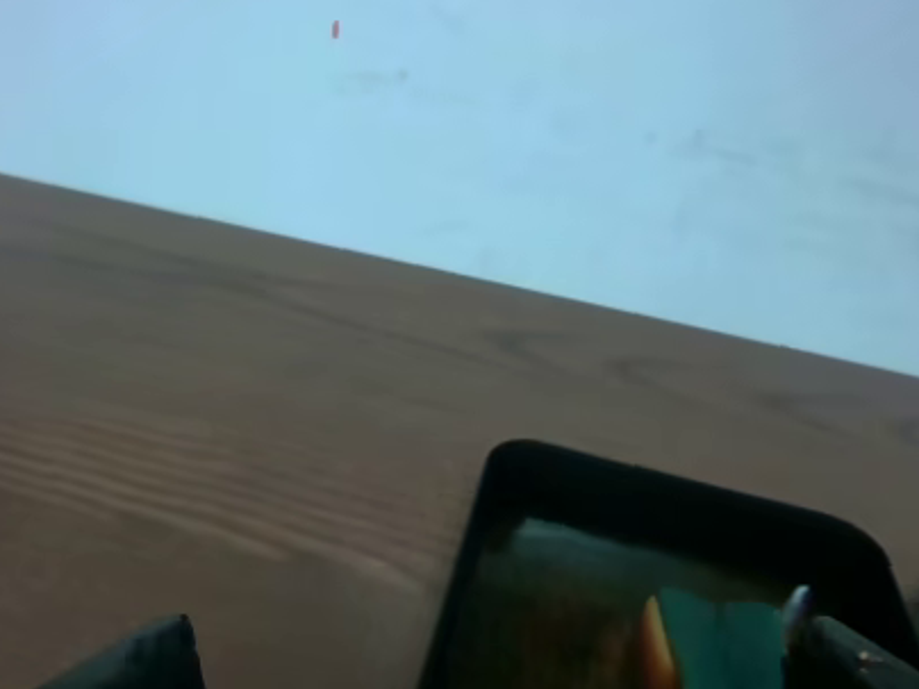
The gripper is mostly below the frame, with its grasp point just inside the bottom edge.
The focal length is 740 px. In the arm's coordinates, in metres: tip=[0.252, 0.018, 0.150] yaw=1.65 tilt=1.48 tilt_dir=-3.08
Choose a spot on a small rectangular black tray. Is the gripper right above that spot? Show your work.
Small rectangular black tray: at (597, 530)
Where the gripper would land: below the picture
Offset right in the picture ≈ 0.082 m
Offset up in the picture ≈ 0.208 m
Picture right, in the arm's axes = (cos(yaw), sin(yaw)) = (cos(1.65), sin(1.65)) = (-0.079, 0.997)
Picture up, in the arm's axes = (-sin(yaw), cos(yaw)) = (-0.997, -0.079)
Move = offset right × picture right + offset up × picture up = 0.082 × (-0.079, 0.997) + 0.208 × (-0.997, -0.079) = (-0.214, 0.065) m
Goal = tip + move = (0.252, 0.018) + (-0.214, 0.065) = (0.038, 0.083) m
Distance to move = √((-0.214)² + 0.065²) = 0.224 m
Lined up (within 0.02 m)? 0.224 ≥ 0.02, so no
